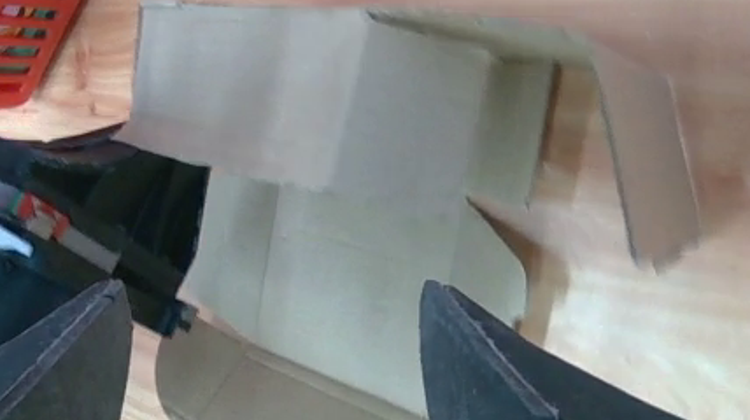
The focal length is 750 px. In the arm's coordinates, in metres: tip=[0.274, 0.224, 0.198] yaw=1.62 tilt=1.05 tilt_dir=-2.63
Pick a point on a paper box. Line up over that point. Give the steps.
Paper box: at (360, 116)
Spot straight below the gripper: (556, 256)
Offset right in the picture: about -0.025 m
Offset up in the picture: about 0.047 m
Picture right, in the arm's axes = (cos(yaw), sin(yaw)) = (cos(1.62), sin(1.62)) = (-0.049, 0.999)
Picture up, in the arm's axes = (-sin(yaw), cos(yaw)) = (-0.999, -0.049)
Move = offset right * picture right + offset up * picture up = -0.025 * (-0.049, 0.999) + 0.047 * (-0.999, -0.049) = (-0.046, -0.027) m
New position = tip + move = (0.274, 0.224) + (-0.046, -0.027) = (0.228, 0.197) m
Distance to move = sqrt((-0.046)^2 + (-0.027)^2) = 0.053 m
Lined up before the move (within 0.02 m)? 0.053 >= 0.02, so no
